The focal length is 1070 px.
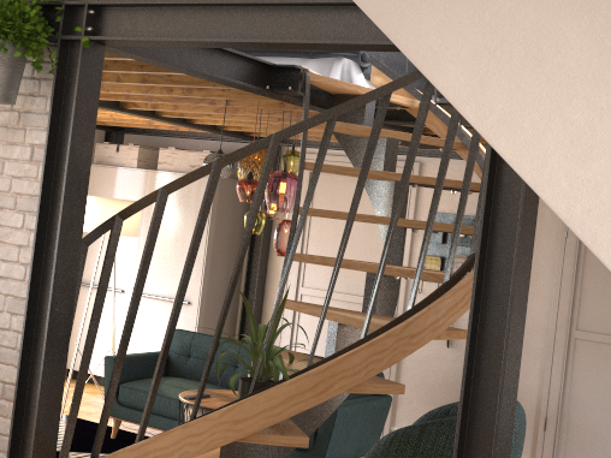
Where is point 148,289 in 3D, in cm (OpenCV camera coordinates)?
(-139, 53, 949)

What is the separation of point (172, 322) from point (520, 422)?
6.16ft

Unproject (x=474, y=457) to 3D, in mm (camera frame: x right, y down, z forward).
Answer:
(528, 712, 3339)

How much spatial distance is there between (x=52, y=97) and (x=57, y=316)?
88cm

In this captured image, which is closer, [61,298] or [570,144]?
[570,144]

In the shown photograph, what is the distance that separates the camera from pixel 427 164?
344 inches

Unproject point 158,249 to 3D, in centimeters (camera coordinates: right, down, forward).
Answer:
(-130, 18, 945)

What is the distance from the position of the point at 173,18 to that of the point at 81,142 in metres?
0.65

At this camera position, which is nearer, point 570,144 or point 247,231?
point 570,144

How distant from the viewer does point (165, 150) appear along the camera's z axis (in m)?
9.53

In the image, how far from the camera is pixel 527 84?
4.52 feet

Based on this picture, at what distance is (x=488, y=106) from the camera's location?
1406 mm

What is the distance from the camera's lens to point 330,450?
22.3 ft

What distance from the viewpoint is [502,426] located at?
3268 mm

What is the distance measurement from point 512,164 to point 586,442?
23.0ft

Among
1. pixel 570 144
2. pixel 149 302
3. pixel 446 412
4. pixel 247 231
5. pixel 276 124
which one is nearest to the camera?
pixel 570 144

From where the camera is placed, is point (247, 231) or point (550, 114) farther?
point (247, 231)

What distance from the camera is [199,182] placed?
925 cm

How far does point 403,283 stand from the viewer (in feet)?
28.8

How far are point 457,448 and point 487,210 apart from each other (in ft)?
2.44

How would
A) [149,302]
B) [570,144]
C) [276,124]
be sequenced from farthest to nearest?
[149,302] → [276,124] → [570,144]

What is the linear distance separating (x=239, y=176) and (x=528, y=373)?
301 centimetres

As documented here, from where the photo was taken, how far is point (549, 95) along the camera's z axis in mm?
1363
